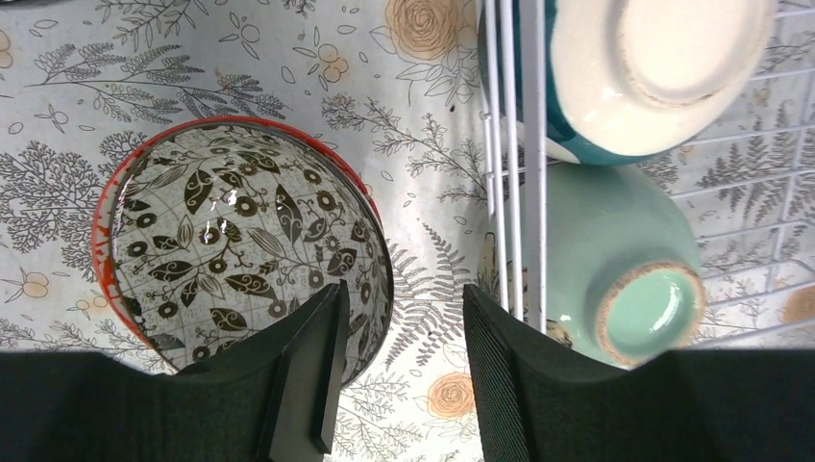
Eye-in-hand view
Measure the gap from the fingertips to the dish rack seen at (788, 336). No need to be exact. 364 mm
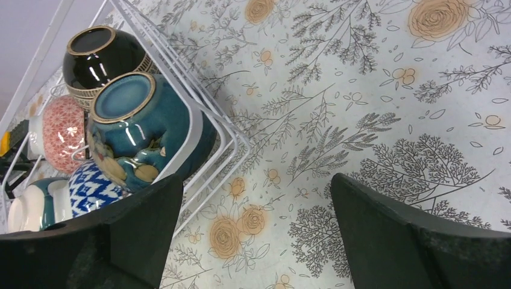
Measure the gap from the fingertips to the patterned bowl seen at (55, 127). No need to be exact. 282 mm
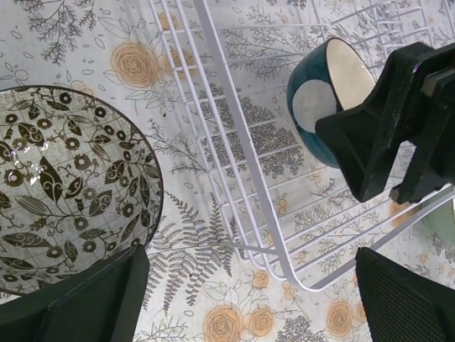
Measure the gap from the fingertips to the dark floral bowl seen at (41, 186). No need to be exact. 164 mm
